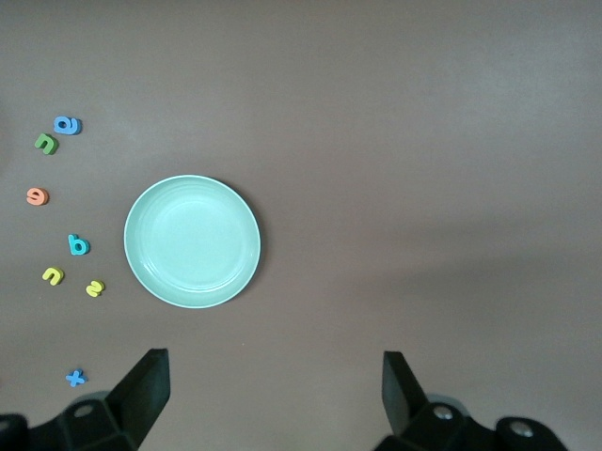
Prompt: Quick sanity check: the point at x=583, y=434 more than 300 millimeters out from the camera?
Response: yes

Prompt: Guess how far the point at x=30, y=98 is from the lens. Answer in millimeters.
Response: about 517 millimeters

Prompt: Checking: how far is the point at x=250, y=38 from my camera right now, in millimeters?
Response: about 502 millimeters

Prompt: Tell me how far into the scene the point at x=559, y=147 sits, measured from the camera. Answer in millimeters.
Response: about 526 millimeters

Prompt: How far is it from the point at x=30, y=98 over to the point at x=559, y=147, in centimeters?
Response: about 76.8 centimeters

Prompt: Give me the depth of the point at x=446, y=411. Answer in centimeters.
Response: about 10.3 centimeters

